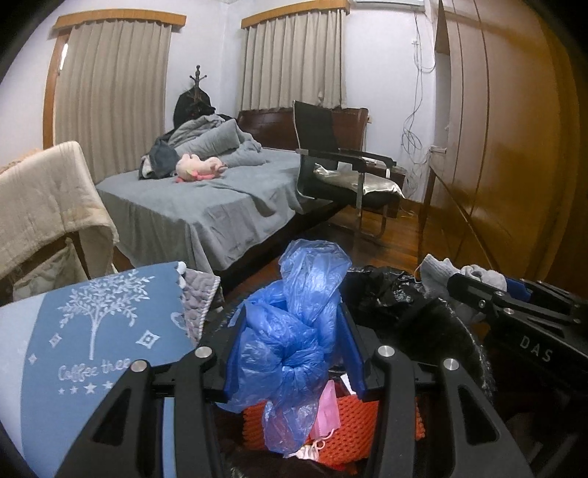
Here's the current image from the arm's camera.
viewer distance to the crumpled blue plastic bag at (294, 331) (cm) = 10
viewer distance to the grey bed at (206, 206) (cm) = 81
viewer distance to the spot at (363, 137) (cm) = 212
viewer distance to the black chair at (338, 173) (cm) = 126
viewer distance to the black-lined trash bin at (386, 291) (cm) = 31
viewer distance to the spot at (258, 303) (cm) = 11
